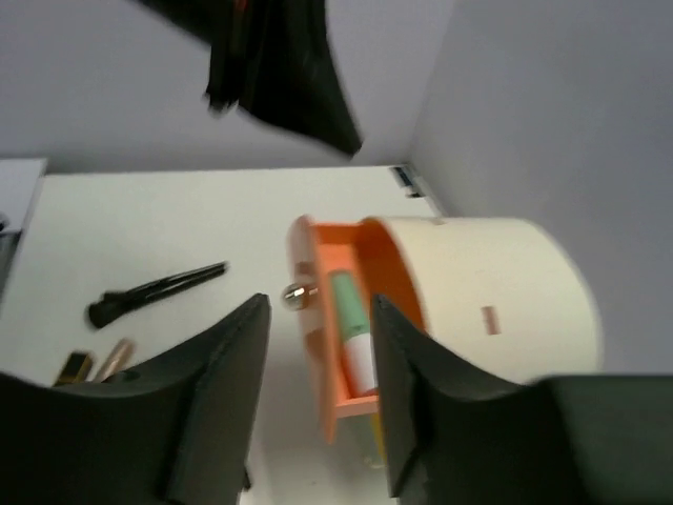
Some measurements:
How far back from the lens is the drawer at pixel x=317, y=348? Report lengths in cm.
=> 31.3 cm
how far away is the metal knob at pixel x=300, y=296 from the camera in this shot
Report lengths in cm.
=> 34.0 cm
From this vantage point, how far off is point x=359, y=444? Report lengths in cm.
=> 47.5 cm
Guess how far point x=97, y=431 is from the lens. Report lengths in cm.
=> 4.9 cm
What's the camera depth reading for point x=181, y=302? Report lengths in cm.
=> 56.9 cm
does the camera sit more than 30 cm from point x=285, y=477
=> yes
